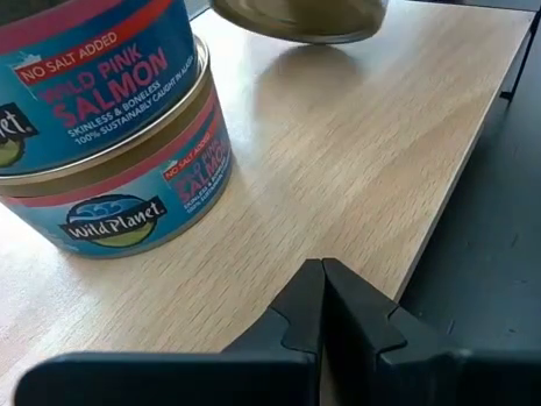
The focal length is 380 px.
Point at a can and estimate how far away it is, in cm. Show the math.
Pixel: (111, 204)
Edges: (24, 220), (223, 120)
Size in the image = sqrt((223 - 24)^2 + (220 - 120)^2) = 223 px
Actual size: about 8.7 cm
Depth = focal length * actual size / size in the image = 380 * 8.7 / 223 = 14.8 cm
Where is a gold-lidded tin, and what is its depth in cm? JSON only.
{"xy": [303, 21], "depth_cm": 19.9}
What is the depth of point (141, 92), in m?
0.121
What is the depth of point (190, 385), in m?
0.034
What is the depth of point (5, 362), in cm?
13.9
